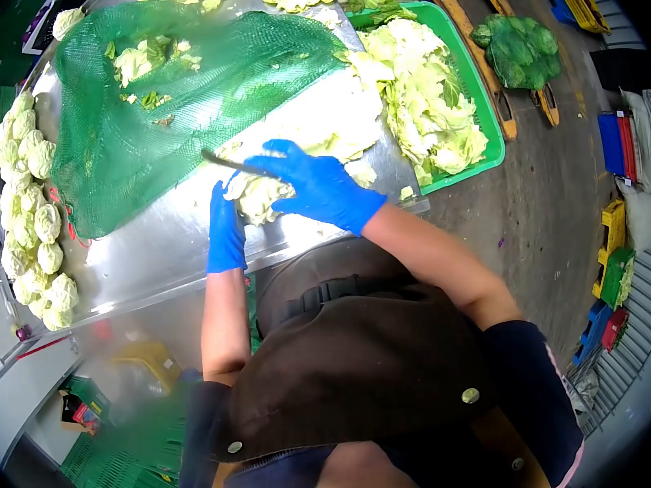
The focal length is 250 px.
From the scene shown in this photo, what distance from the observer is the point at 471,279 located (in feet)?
0.866

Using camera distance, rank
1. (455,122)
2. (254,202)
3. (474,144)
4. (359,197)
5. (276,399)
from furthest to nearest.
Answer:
(474,144), (455,122), (254,202), (359,197), (276,399)

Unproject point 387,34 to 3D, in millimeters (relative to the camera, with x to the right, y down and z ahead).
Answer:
(198, -624, 540)

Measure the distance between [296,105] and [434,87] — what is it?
311 mm

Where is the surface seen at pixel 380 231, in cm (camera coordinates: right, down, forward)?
(6.7, -1.5, 29.8)

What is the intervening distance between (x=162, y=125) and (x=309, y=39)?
344mm

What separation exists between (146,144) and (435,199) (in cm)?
126.1

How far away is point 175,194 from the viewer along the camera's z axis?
1.507ft

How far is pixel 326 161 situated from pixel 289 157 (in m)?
0.047

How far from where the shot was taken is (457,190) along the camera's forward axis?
3.952 ft

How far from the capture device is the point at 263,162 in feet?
1.007

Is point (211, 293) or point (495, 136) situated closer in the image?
point (211, 293)

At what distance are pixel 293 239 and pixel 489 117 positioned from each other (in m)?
0.721

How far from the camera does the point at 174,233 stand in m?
0.491

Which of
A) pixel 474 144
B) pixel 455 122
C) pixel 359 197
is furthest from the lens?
pixel 474 144

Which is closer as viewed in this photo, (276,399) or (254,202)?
(276,399)

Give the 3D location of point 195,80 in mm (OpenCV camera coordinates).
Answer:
(-261, -334, 379)

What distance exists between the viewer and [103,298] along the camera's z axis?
578 millimetres

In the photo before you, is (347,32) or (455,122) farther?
(455,122)

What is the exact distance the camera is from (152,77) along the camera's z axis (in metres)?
0.349

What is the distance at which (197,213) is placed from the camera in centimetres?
47.5

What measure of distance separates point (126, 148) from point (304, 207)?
0.395 metres

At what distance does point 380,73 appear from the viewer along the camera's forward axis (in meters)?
0.375
